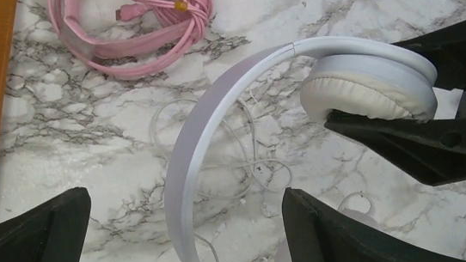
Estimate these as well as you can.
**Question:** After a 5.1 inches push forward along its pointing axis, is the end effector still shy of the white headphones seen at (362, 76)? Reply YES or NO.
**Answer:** NO

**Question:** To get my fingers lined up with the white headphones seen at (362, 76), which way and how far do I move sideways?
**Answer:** 9.6 centimetres to the right, more or less.

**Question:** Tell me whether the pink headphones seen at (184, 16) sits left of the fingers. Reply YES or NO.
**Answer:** YES

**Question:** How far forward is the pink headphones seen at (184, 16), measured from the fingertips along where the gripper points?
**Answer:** Roughly 27.7 centimetres ahead of the tips.

